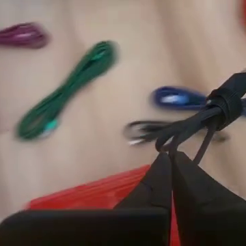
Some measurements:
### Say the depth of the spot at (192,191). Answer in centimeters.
6.6 cm

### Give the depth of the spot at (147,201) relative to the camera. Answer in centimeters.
6.0 cm

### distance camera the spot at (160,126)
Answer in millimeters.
267 mm

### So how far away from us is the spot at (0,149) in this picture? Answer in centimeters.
29.5 cm

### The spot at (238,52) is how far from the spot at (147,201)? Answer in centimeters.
28.6 cm

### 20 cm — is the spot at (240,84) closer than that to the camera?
Yes

